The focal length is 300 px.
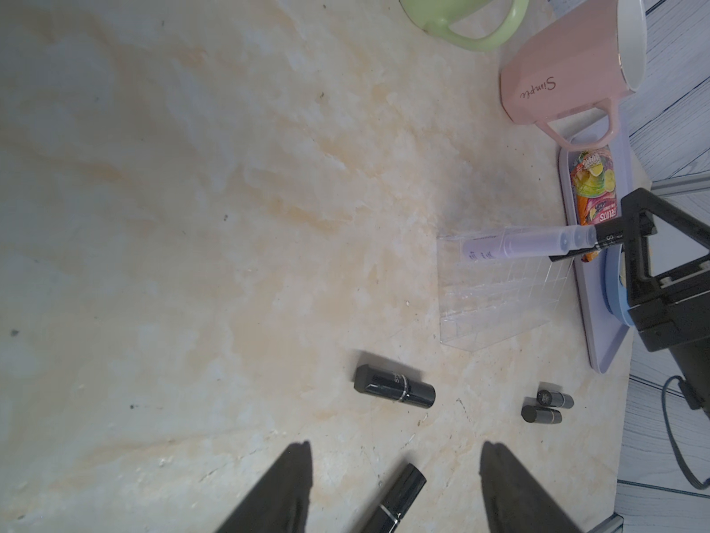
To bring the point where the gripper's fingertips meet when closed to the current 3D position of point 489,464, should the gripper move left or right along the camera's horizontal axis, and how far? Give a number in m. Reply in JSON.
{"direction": "right", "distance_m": 0.028}

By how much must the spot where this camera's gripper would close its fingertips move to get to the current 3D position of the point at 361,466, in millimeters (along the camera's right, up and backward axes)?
(-5, -90, -134)

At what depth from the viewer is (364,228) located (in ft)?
0.748

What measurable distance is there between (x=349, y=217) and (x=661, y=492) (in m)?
0.910

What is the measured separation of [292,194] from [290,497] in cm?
16.0

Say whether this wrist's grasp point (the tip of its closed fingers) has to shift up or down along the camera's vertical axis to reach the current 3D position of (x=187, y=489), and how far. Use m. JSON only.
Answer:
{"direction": "down", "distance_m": 0.059}

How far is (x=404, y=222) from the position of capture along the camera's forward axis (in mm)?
248

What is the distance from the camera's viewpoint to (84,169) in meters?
0.151

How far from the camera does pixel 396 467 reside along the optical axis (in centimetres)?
24.4

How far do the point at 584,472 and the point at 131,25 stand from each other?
0.731m

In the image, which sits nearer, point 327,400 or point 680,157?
point 327,400

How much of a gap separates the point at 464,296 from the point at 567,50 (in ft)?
0.713

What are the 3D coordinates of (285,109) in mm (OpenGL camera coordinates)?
(-42, 92, -198)

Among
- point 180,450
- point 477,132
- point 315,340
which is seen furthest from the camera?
point 477,132

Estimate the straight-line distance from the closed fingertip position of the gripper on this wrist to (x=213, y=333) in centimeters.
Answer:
12.4

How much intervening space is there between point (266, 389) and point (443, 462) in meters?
0.194

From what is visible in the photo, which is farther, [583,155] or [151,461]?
[583,155]

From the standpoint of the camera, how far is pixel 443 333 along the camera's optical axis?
27.2 cm

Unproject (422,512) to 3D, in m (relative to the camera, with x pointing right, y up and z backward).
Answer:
(0.062, -0.212, -0.259)

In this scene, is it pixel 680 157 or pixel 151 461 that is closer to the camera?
pixel 151 461

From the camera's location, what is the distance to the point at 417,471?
24.0 cm

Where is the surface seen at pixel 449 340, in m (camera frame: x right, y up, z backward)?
(0.091, -0.067, -0.275)

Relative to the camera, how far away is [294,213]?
20.0cm

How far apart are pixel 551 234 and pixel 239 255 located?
0.668 feet

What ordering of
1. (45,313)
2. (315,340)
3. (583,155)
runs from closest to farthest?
(45,313) → (315,340) → (583,155)

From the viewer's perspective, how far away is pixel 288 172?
198 millimetres

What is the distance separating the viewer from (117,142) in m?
0.157
